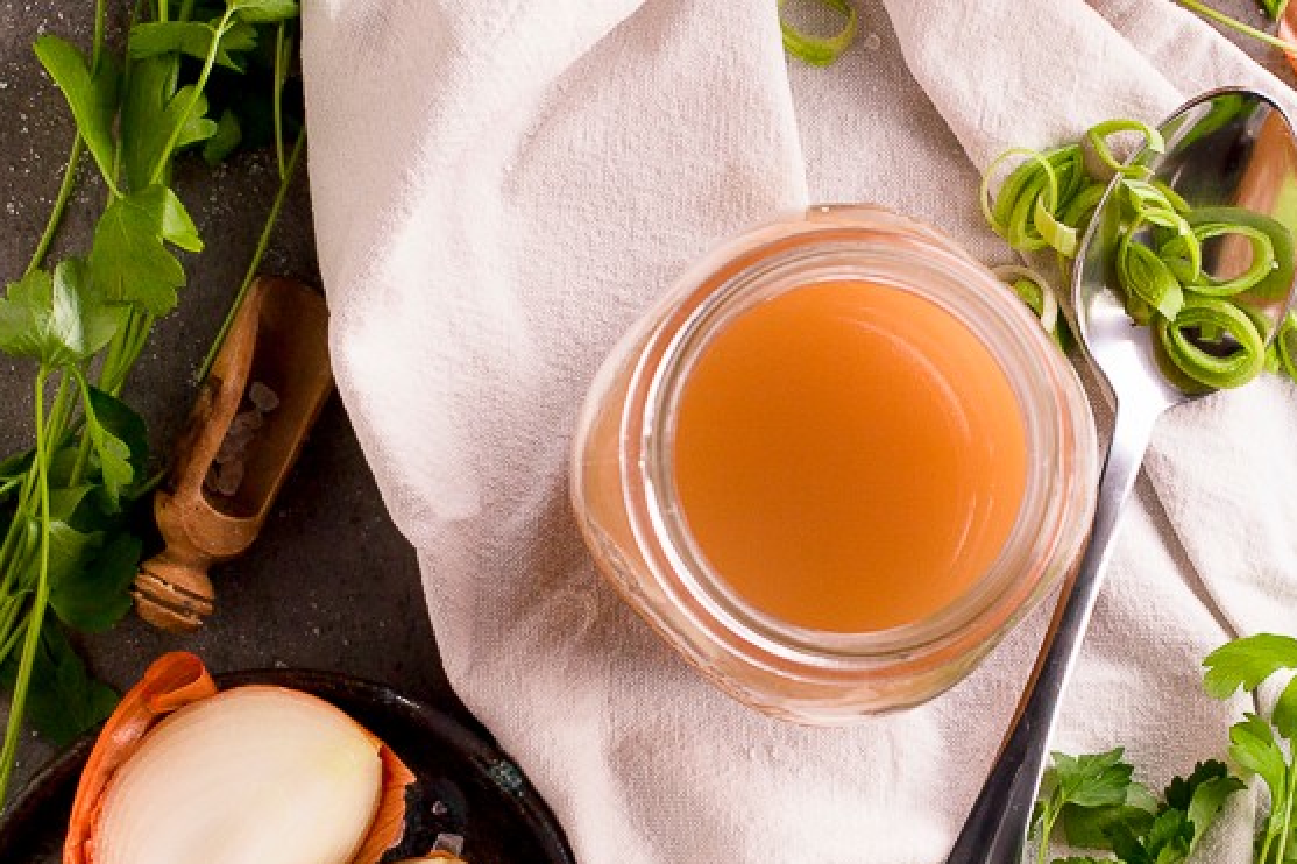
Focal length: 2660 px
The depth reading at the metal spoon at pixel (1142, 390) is 529 mm.
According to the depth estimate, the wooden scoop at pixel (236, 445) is 541 mm from the camera.
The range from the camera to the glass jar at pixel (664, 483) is 465 mm.
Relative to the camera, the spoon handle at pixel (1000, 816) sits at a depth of 522 mm.
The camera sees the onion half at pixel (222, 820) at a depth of 505 mm.
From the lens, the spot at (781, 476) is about 463 mm away.
